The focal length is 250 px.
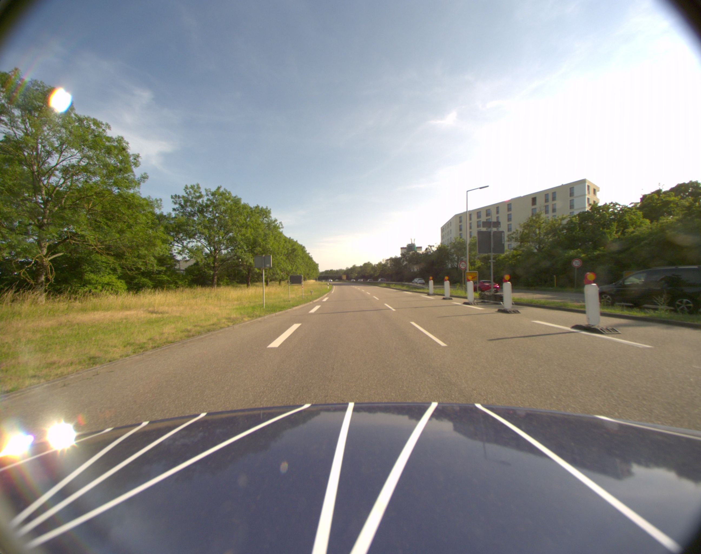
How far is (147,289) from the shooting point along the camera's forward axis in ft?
69.0

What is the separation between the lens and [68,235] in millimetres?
11933

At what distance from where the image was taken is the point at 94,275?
56.7 ft

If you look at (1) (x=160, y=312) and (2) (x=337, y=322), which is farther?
(1) (x=160, y=312)

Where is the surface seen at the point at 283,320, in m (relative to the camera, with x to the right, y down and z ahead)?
(-2.85, 1.71, 10.34)

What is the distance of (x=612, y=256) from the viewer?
880 inches

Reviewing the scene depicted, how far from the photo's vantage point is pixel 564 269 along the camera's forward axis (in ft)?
80.1

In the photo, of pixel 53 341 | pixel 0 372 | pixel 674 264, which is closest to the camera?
pixel 0 372

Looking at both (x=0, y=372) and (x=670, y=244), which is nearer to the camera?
(x=0, y=372)

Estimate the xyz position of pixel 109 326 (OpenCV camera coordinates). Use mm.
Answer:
(-8528, 1644, 8651)

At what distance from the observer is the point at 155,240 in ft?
41.9

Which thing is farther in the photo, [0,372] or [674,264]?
[674,264]

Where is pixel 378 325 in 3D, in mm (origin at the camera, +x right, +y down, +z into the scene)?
(947, 1601, 8664)

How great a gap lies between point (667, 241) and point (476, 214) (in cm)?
6511

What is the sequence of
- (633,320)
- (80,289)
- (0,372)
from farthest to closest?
(80,289) > (633,320) > (0,372)

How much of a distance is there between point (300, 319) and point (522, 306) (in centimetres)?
1035

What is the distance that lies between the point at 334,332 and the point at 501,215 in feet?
263

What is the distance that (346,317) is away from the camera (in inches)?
407

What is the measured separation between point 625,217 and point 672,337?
3128 cm

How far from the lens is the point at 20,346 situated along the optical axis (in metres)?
6.18

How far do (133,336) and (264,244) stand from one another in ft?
65.1

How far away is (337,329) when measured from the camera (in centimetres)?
824

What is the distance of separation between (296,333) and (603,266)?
28549 mm
